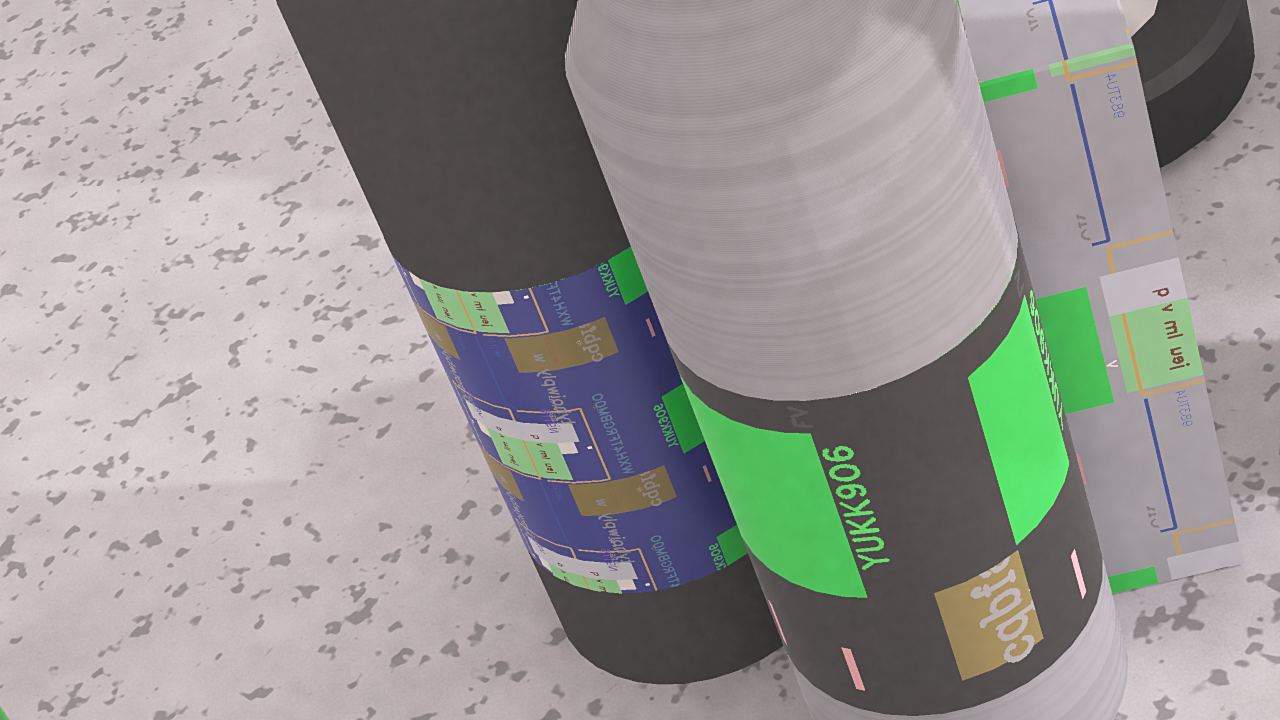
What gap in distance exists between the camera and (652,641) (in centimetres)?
79.5

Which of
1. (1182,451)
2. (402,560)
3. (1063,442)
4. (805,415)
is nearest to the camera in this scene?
(805,415)

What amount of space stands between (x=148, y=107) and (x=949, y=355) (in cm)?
53.7

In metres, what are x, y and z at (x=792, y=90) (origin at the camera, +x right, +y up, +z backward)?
(0.032, 0.056, -0.591)

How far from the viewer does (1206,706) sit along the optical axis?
2.452 feet

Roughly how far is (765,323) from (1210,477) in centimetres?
18.0

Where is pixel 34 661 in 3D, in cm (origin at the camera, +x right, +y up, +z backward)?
(-19.1, -9.5, -89.1)

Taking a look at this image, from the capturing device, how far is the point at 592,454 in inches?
29.28

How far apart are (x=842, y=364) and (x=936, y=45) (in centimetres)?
7.7

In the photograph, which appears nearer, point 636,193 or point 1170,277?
point 636,193

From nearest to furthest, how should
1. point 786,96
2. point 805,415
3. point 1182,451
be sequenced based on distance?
point 786,96 → point 805,415 → point 1182,451

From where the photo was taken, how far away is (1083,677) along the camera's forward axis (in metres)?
0.73

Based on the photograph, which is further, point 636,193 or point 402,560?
point 402,560

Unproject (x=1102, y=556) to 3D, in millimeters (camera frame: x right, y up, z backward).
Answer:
(127, -54, -773)

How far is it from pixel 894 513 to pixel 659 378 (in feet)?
0.29

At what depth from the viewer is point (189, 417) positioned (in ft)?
3.14

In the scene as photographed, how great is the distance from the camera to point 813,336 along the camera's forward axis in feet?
2.07

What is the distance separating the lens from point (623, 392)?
73.0cm

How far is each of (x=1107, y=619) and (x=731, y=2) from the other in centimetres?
23.4

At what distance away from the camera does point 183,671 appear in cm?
86.8

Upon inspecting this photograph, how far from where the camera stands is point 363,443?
0.92 metres

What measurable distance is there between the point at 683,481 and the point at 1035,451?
111 millimetres

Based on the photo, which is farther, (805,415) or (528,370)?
(528,370)
